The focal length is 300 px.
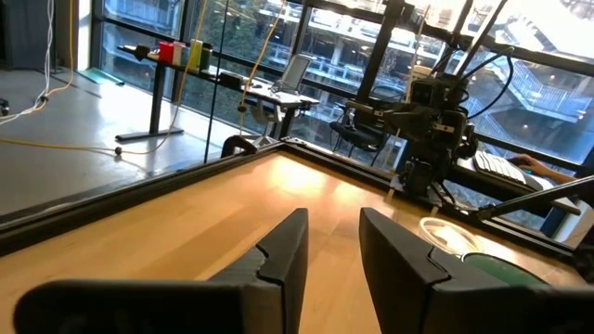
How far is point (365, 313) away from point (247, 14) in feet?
11.512

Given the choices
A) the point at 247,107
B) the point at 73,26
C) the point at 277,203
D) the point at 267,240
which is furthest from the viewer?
the point at 73,26

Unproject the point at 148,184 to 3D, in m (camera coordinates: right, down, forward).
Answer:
(-0.222, 0.020, 0.440)

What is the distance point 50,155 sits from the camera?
2.089m

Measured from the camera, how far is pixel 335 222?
53.9 centimetres

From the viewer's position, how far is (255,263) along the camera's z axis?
0.066 metres

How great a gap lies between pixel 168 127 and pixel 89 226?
304.6 centimetres

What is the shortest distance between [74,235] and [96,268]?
0.201ft

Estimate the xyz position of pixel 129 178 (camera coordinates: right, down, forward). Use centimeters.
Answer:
(-119.6, 5.6, 209.8)

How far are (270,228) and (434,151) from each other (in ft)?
1.425

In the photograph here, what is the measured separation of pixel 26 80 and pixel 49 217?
414.0 centimetres

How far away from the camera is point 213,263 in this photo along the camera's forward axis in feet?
1.144

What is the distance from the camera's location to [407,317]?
0.068 metres

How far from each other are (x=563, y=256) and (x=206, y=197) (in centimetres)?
75.7

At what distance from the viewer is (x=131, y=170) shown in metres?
2.206

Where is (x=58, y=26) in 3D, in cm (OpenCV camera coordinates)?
(-290.6, -173.4, 357.4)

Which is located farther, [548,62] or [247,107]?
[548,62]

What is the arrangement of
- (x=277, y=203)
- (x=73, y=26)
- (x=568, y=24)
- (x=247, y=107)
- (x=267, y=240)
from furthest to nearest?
1. (x=73, y=26)
2. (x=568, y=24)
3. (x=247, y=107)
4. (x=277, y=203)
5. (x=267, y=240)

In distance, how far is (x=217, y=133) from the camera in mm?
3280

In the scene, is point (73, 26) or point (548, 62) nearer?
point (548, 62)

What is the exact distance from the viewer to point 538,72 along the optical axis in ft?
8.990

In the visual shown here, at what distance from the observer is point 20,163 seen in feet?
6.206

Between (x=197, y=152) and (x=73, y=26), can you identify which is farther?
(x=73, y=26)
